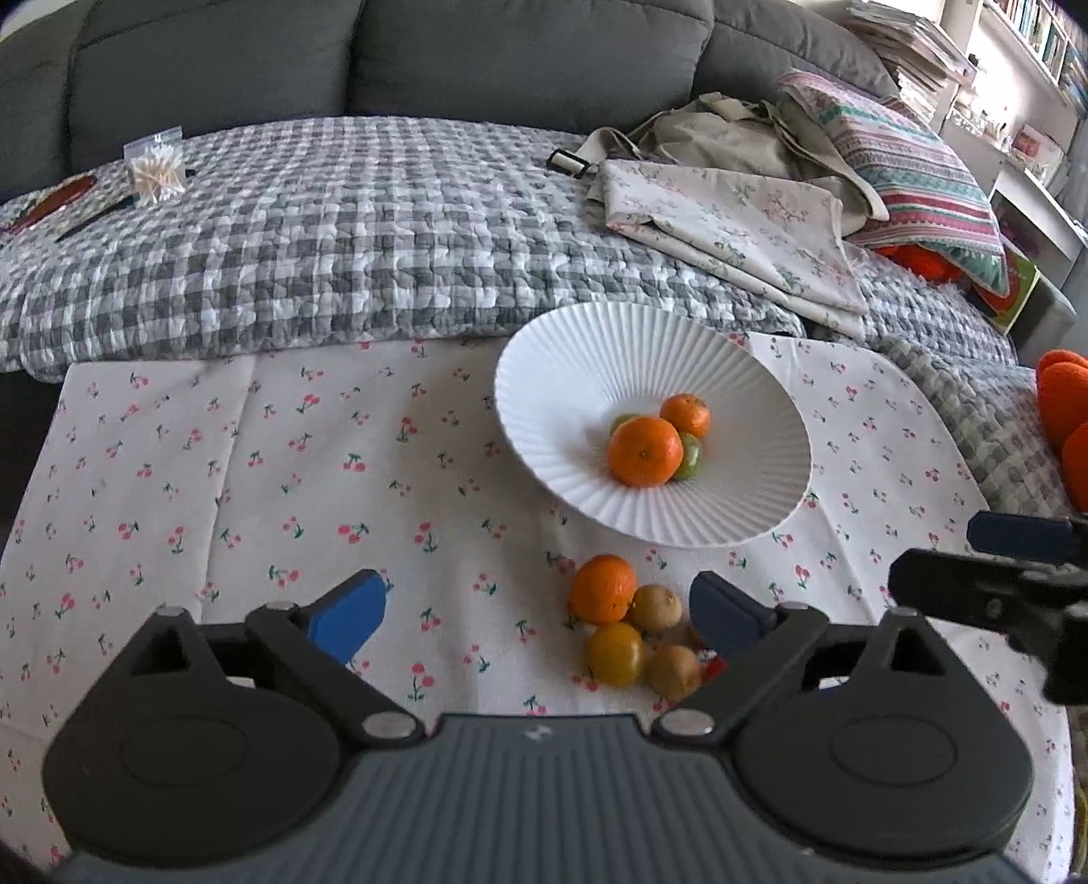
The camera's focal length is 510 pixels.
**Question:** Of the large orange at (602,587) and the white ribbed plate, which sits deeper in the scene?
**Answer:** white ribbed plate

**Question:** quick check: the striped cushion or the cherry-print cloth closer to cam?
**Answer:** cherry-print cloth

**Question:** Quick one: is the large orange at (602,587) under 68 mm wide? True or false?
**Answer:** true

